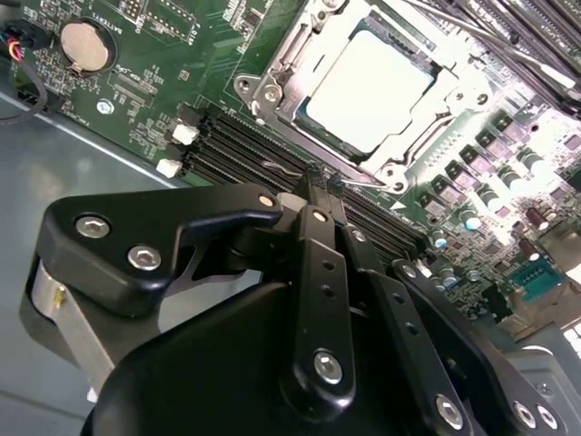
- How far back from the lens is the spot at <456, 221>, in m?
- 0.202 m
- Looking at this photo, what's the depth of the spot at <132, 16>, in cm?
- 15.2 cm
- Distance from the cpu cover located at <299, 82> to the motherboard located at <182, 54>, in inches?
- 2.1 in
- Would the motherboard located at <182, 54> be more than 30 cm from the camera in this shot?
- no
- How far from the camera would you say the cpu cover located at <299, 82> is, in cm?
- 15.7 cm
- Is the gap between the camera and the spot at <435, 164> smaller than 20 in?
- yes
